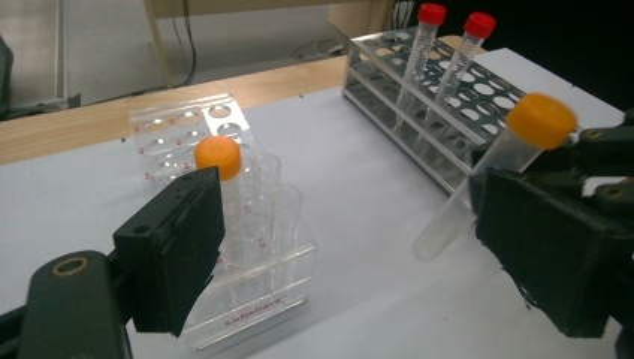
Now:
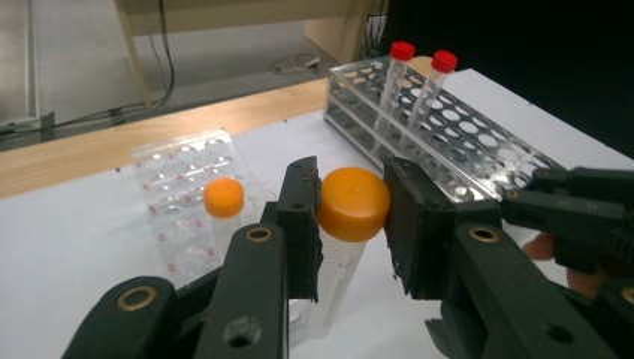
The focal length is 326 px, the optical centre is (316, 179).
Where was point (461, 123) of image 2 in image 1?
[495, 98]
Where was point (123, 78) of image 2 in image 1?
[147, 62]
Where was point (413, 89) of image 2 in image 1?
[441, 61]
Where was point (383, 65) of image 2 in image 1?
[409, 36]
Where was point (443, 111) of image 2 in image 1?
[475, 85]
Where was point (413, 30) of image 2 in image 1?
hidden
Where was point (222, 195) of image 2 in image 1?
[214, 154]
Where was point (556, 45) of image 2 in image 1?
[604, 27]
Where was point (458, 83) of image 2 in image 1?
[491, 61]
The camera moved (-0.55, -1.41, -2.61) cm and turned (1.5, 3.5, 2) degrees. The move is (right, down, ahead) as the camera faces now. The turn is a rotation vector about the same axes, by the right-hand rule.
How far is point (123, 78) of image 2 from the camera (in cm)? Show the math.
In image 1: (147, 62)
Lens distortion: small
With the camera's turn undone = (147, 62) rotated by (-1.5, -3.5, -2) degrees = (119, 74)
Disparity in x = 119 - 123 = -4 px, too small to triangulate
Depth by eye ~ 169.3 cm
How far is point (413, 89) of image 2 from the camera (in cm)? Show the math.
In image 1: (441, 61)
Lens distortion: small
With the camera's turn undone = (441, 61) rotated by (-1.5, -3.5, -2) degrees = (414, 69)
Disparity in y = 69 - 89 = -20 px
Pixels from centre = 69 - 179 = -110 px
Depth = (focal length * move down - pixels from centre * move ahead) / disparity = (326 * (-1.41) - (-110) * (-2.61)) / (-20) = (-459.66 - 287.1) / (-20) = -746.76 / (-20) = 37.3 cm
